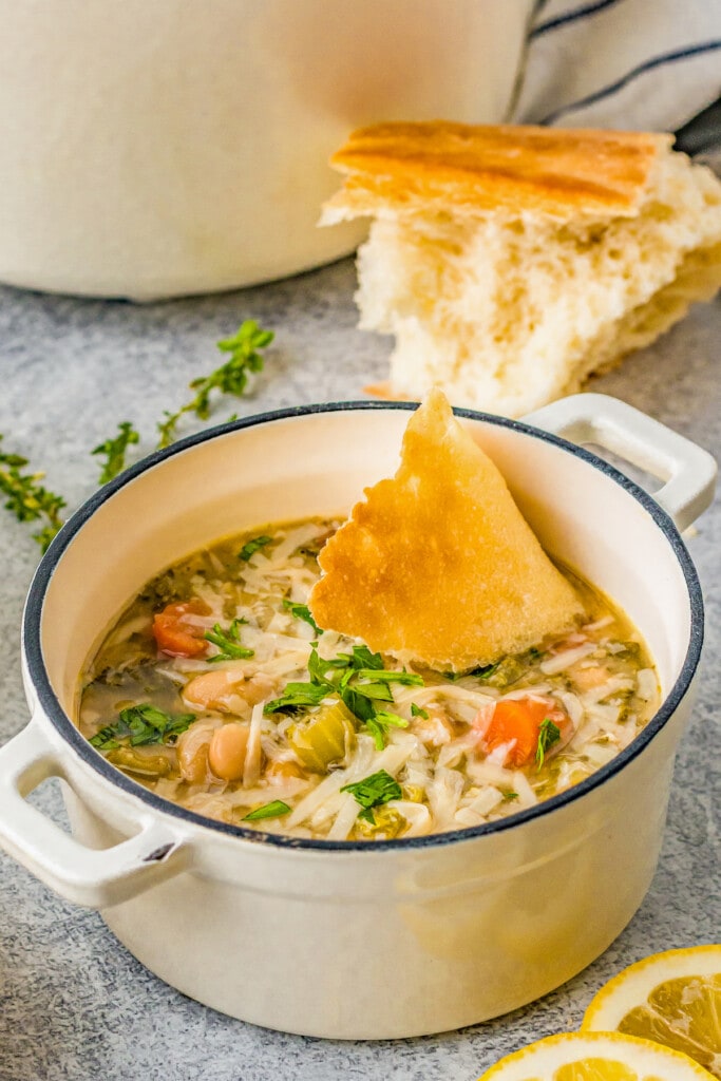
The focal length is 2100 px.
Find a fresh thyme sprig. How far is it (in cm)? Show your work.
Position in the image: (222, 376)
Endpoints: (158, 446), (265, 330)
Size in pixels = sqrt((265 - 158)^2 + (446 - 330)^2) = 158 px
Real size ≈ 4.2 cm
Distance from the camera = focal length * real size / size in pixels = 2100 * 4.2 / 158 = 55.8 cm
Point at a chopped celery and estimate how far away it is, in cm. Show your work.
Position in the image: (323, 737)
Endpoints: (300, 760), (349, 712)
Size in pixels = sqrt((349 - 300)^2 + (760 - 712)^2) = 69 px
Real size ≈ 1.3 cm
Distance from the camera = focal length * real size / size in pixels = 2100 * 1.3 / 69 = 39.6 cm
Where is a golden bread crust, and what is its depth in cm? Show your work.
Position in the image: (493, 169)
Endpoints: (334, 166), (651, 166)
Size in pixels = 651 - 334 = 317 px
Real size ≈ 8.1 cm
Distance from the camera = focal length * real size / size in pixels = 2100 * 8.1 / 317 = 53.7 cm
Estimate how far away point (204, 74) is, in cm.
52.4
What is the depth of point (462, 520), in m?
0.42
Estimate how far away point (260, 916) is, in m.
0.36
